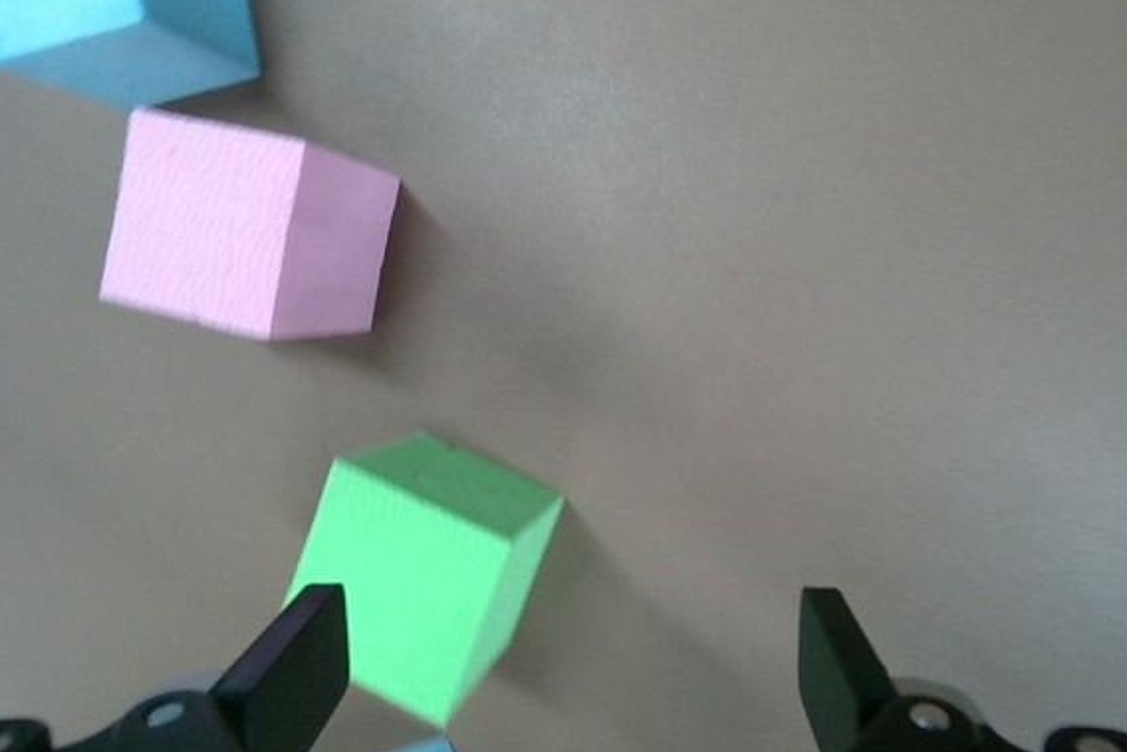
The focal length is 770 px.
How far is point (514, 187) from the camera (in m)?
0.28
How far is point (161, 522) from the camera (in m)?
0.31
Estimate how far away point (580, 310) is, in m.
0.28
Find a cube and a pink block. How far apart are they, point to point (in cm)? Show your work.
Cube: pixel (431, 534), depth: about 22.4 cm
Pink block: pixel (247, 231), depth: about 23.0 cm
Difference in the image plane: about 10.6 cm
Depth difference = 23.0 - 22.4 = 0.6 cm
Distance = sqrt(difference in the image plane^2 + depth difference^2) = sqrt(10.6^2 + 0.6^2) = 10.6 cm
